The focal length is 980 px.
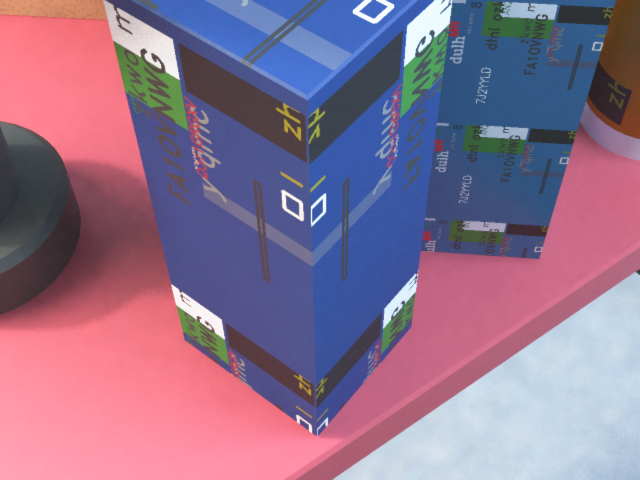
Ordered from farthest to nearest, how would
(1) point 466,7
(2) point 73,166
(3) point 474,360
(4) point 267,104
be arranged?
1. (2) point 73,166
2. (3) point 474,360
3. (1) point 466,7
4. (4) point 267,104

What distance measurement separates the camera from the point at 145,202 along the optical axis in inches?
18.83

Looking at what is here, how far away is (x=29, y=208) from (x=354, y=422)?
0.560ft

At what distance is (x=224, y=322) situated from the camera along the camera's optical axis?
0.39 metres

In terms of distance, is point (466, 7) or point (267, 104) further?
point (466, 7)

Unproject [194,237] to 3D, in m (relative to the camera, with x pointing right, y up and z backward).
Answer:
(-0.045, 0.001, -0.348)

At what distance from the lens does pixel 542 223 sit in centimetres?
43.3

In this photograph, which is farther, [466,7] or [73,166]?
[73,166]

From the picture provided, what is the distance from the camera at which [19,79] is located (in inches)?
20.86

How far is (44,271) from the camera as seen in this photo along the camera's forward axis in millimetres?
437

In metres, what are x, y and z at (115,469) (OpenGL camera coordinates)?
(-0.083, -0.093, -0.396)

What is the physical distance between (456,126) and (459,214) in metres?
0.06

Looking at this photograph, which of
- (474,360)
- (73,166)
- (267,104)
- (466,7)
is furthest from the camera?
(73,166)

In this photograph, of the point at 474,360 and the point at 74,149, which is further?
the point at 74,149

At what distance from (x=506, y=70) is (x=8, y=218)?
22.3 cm

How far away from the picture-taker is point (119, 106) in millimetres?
517

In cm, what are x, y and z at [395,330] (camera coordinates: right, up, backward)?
(3.2, -3.9, -41.6)

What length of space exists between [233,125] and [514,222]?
0.638ft

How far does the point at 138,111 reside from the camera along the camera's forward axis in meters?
0.31

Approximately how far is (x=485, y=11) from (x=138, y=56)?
0.415 feet

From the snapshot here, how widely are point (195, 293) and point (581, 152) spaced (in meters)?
0.22

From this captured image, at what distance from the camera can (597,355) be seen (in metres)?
1.48

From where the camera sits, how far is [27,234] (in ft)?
1.39
